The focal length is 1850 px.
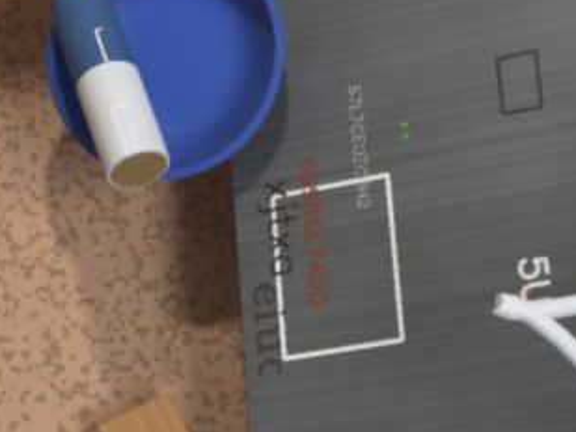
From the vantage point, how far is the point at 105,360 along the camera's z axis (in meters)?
0.660

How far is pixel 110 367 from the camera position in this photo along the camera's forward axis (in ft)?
2.164

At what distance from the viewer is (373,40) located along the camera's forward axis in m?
0.618

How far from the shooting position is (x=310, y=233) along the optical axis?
24.02 inches

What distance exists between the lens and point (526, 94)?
23.34 inches

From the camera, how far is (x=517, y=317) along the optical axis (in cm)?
50.3

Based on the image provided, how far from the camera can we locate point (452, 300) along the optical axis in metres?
0.585

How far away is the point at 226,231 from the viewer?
675 mm
